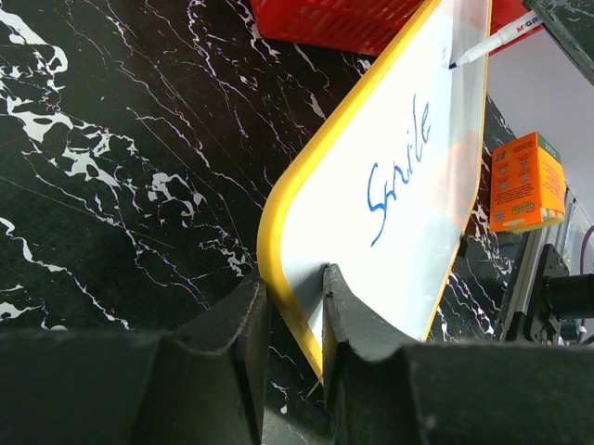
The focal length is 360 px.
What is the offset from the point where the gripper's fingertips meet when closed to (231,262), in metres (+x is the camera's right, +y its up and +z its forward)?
(-0.051, -0.010, 0.136)

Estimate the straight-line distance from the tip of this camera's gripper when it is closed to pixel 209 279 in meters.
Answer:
0.140

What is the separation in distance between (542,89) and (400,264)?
23.61 inches

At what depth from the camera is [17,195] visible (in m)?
0.218

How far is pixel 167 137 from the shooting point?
0.281 metres

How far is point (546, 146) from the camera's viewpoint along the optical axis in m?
0.531

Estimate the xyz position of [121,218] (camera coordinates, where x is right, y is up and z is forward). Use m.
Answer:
(-0.122, 0.005, 0.248)

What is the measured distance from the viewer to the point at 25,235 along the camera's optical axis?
0.705ft

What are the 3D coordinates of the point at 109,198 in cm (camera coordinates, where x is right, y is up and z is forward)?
(-13.0, 1.9, 24.6)

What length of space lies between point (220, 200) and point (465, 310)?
32.8 cm

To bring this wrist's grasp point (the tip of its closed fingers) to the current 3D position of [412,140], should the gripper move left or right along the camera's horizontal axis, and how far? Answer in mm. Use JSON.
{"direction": "right", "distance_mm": 69}

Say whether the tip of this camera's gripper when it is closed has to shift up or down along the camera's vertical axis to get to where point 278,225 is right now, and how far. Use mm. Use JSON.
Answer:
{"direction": "up", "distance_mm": 19}

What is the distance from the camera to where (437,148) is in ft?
0.877

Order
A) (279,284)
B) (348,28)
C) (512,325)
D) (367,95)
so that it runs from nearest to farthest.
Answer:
(279,284)
(367,95)
(348,28)
(512,325)

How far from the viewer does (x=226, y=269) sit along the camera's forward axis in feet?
0.922

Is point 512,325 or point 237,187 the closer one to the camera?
point 237,187

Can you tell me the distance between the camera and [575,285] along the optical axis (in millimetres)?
513

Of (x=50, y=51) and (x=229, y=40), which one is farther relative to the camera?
(x=229, y=40)

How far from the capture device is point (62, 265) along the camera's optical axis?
22.1 centimetres

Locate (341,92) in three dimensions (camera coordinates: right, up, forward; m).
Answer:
(0.049, 0.153, 0.413)

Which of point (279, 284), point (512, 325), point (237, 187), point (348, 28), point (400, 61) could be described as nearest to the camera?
point (279, 284)

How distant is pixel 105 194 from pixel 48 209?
0.034m

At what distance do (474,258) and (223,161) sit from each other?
0.358 meters

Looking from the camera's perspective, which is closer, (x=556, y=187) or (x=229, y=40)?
(x=229, y=40)

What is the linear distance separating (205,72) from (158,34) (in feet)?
0.154

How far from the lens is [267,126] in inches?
13.38

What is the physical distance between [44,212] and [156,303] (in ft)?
0.295
